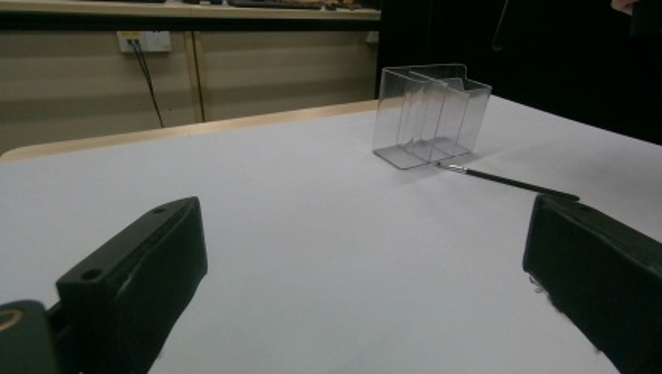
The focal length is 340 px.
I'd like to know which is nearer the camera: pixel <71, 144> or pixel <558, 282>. Pixel <558, 282>.
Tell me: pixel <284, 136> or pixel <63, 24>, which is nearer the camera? Pixel <284, 136>.
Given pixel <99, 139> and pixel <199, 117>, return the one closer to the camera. Pixel <99, 139>.
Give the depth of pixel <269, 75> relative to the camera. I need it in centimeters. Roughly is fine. 159 centimetres.
